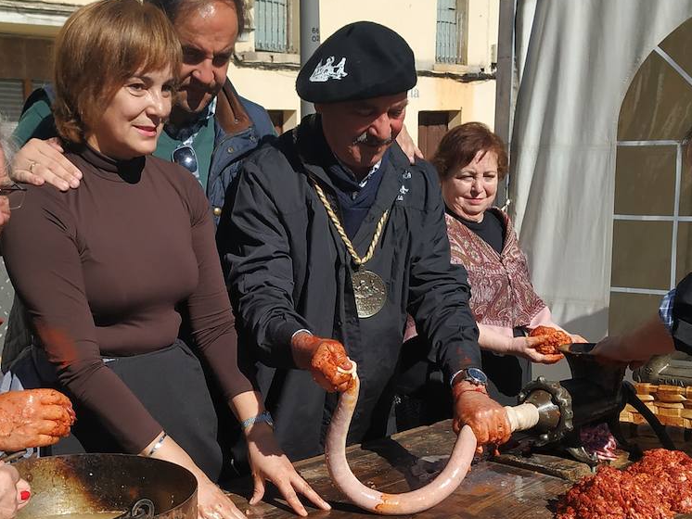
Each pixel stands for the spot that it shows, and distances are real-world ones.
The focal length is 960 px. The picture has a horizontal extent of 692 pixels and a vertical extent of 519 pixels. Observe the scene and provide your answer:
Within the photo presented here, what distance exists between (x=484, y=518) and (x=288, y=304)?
780mm

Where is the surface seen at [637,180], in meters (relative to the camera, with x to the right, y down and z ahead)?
(1.65, -0.44, 5.57)

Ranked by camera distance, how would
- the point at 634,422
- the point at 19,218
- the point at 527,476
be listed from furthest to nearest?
the point at 634,422, the point at 527,476, the point at 19,218

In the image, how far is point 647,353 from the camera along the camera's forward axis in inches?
97.7

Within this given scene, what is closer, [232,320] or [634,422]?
[232,320]

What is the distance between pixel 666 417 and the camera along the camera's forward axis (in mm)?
4207

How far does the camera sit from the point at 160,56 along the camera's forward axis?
232 cm

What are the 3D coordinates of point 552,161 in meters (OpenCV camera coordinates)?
(1.15, -0.54, 5.48)

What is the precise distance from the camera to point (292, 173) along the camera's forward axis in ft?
9.08

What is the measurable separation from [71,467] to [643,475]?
1367 millimetres

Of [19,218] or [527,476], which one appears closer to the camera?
[19,218]

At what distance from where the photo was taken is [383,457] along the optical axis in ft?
8.79

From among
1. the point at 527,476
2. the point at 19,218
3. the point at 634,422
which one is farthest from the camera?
the point at 634,422

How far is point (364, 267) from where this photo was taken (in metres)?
2.80

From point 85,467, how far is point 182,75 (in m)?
1.35

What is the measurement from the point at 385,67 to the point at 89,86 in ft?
2.57

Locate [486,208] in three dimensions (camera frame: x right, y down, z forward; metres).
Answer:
(0.56, -0.20, 3.90)

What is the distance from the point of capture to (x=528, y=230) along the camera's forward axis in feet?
18.4

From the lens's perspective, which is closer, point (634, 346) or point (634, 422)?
point (634, 346)

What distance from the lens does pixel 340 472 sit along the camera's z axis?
2186 millimetres

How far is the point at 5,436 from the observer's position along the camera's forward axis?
1.86 meters

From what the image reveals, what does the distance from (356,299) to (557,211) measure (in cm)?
296

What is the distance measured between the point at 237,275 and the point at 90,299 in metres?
0.51
